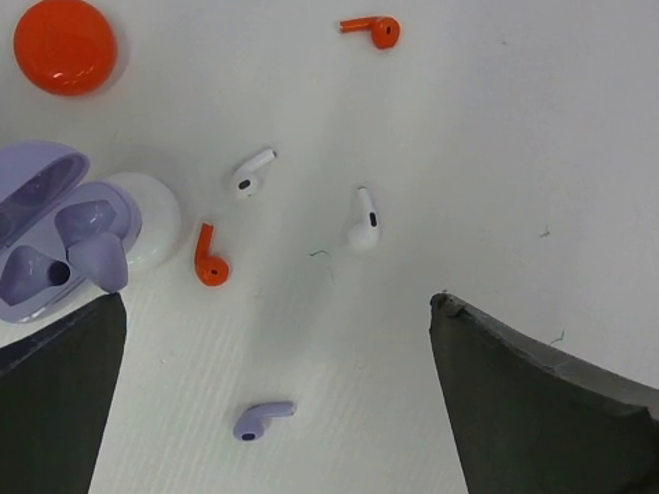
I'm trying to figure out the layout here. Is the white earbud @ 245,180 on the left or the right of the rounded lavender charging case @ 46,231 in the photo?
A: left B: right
B
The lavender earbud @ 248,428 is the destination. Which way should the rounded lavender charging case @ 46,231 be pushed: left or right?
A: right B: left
A
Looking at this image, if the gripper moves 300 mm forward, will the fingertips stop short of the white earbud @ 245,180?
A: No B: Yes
A
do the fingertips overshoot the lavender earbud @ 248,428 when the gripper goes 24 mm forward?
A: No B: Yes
B
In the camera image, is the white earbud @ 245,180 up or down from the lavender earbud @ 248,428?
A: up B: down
A
